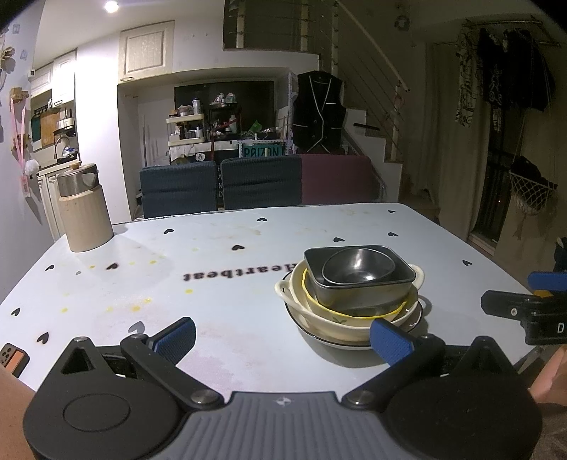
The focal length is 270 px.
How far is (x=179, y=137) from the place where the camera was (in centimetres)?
190.4

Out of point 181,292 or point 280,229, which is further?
point 280,229

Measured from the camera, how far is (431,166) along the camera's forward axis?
2.461 m

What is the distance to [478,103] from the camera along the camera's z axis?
1.546 meters

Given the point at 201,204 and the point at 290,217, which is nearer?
the point at 290,217

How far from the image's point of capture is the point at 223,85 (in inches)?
77.85

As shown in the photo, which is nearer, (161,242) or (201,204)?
(161,242)

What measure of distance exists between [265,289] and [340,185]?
5.889ft

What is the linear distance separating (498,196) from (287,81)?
2160mm

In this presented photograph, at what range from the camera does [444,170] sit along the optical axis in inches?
90.84

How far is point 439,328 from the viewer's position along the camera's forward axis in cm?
34.9

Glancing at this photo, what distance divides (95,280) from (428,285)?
26.06 inches

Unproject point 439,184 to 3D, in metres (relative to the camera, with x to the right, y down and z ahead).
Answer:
(1.720, -0.794, 2.458)

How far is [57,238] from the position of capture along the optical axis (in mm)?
1957

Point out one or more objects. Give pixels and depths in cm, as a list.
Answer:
- dark rectangular dish [364,295]: 29.8 cm
- yellow-rimmed bowl [311,301]: 32.3 cm
- cream two-handled bowl [340,327]: 27.9 cm
- dark-rimmed plate [413,320]: 31.7 cm
- round steel bowl [357,265]: 35.2 cm

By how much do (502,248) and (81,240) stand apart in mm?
2820

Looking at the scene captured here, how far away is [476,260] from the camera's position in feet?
1.725

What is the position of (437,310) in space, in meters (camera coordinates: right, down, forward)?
(0.262, 0.090, 0.386)
